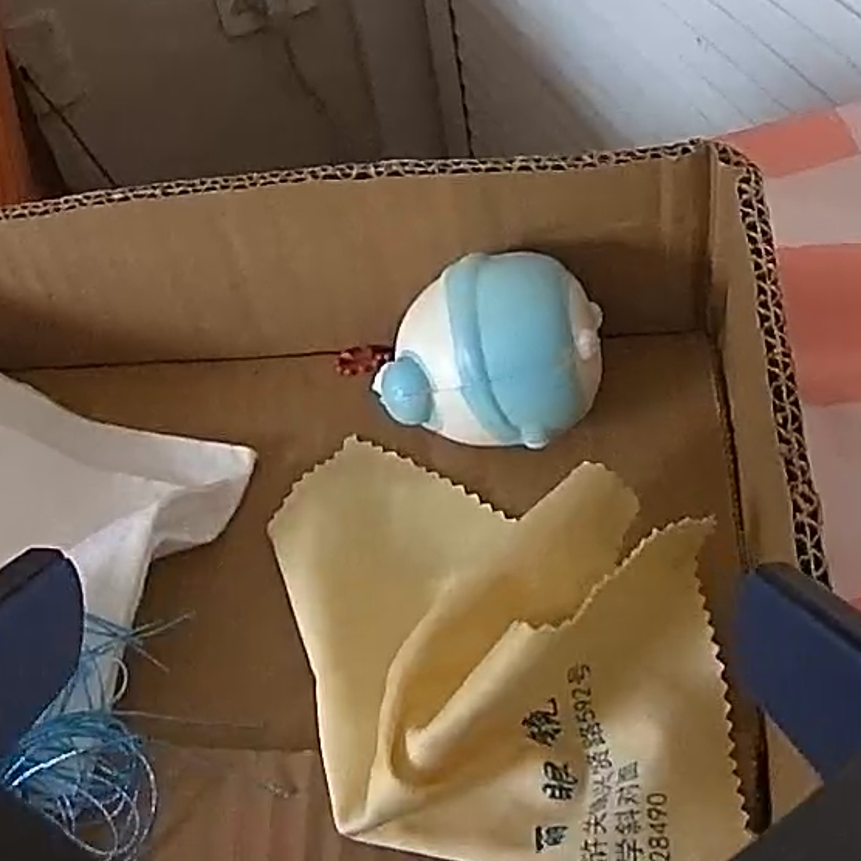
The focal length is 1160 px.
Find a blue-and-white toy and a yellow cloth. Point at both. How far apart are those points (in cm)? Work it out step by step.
Blue-and-white toy: at (499, 343), depth ≈ 25.6 cm
Yellow cloth: at (516, 686), depth ≈ 20.0 cm
Gap across the image ≈ 6.0 cm
Depth gap = 25.6 − 20.0 = 5.6 cm
Distance = √(gap across the image² + depth gap²) = √(6.0² + 5.6²) = 8.2 cm
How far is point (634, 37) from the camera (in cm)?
64.4
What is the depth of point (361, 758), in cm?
22.2
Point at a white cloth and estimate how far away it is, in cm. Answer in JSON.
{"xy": [8, 476], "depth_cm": 28.8}
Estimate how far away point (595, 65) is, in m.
0.71
